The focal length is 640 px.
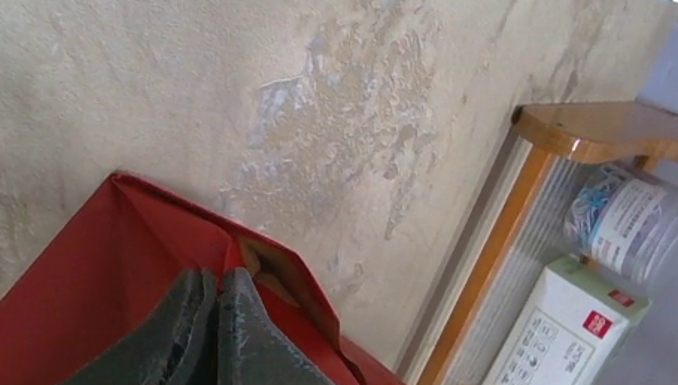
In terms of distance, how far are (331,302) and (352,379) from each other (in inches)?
4.40

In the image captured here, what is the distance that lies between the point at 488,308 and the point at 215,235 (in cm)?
25.9

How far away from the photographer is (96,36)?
143mm

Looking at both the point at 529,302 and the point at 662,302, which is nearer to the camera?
the point at 529,302

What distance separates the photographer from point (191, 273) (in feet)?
0.43

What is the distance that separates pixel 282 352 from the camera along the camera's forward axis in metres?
0.09

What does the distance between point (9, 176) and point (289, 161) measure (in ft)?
0.32

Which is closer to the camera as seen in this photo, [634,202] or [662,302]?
[634,202]

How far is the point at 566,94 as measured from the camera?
0.35m

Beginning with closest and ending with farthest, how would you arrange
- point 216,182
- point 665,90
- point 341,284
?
point 216,182 → point 341,284 → point 665,90

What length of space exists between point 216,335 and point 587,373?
356 millimetres

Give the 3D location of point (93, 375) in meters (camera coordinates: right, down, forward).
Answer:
(-0.032, 0.024, 0.081)

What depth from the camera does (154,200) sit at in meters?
0.17

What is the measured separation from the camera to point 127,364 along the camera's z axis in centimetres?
8.4

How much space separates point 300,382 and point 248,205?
0.14 m

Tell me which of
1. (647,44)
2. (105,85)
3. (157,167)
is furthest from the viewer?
(647,44)

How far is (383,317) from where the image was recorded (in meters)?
0.34

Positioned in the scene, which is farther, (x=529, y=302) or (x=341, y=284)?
(x=529, y=302)

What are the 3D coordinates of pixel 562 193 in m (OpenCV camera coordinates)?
(0.121, 0.000, 0.372)

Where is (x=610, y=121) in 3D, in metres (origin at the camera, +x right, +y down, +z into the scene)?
(0.140, -0.037, 0.357)

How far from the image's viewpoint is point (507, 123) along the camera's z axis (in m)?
0.32

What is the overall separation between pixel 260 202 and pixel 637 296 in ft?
0.93

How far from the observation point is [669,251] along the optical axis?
363 millimetres
